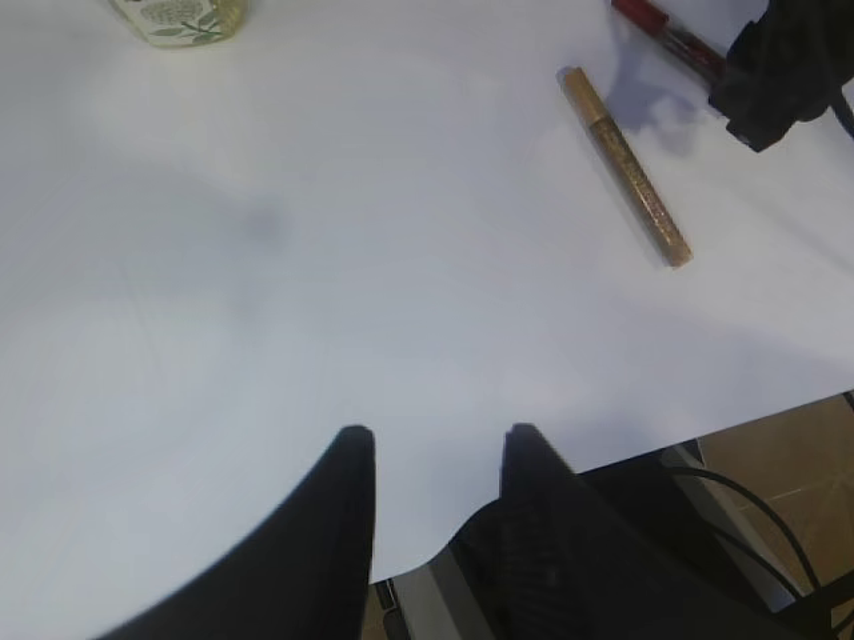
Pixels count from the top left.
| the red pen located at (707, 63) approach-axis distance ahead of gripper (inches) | 12 |
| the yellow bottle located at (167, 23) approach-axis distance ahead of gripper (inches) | 10 |
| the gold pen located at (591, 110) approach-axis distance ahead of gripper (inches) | 11 |
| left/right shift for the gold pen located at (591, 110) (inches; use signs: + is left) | -4 |
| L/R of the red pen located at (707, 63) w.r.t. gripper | right |
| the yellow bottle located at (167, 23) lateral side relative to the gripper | left |
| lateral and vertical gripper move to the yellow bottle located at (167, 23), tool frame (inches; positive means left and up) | (5, 3) |
